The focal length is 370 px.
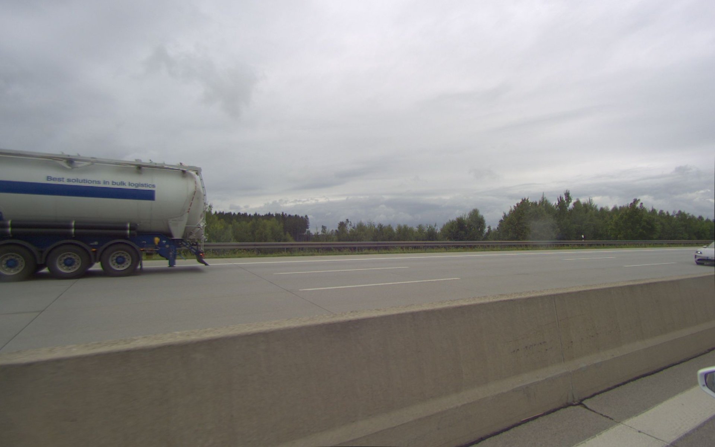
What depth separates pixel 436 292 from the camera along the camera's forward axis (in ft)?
31.9

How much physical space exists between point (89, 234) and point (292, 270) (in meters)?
6.60

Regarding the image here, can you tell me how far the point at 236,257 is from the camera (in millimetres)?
17384

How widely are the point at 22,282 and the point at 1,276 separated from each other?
1735mm

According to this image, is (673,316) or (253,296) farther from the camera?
(253,296)

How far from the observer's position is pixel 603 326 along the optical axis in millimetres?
3706

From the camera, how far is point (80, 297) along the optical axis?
8389mm

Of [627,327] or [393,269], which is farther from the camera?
[393,269]

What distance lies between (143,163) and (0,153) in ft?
11.8

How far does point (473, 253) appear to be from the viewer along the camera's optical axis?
22.5 metres

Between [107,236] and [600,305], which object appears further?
[107,236]

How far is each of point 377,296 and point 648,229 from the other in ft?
192

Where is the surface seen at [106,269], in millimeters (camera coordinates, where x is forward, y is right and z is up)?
(12691, -8773, -1443)

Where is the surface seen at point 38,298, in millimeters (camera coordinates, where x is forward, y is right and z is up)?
(8099, -7096, -1542)

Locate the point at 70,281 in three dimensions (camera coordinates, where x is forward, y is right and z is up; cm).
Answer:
(1042, -825, -150)

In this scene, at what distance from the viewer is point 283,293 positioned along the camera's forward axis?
9188 millimetres

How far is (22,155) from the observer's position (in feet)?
36.1

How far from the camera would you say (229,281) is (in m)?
10.9

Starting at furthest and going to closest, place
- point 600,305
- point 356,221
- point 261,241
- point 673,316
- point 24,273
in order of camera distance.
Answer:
point 356,221
point 261,241
point 24,273
point 673,316
point 600,305

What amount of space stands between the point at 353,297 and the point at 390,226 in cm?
6984

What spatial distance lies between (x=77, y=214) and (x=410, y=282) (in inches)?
417

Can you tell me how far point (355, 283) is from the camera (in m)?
10.9

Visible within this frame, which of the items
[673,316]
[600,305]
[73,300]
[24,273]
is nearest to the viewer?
[600,305]
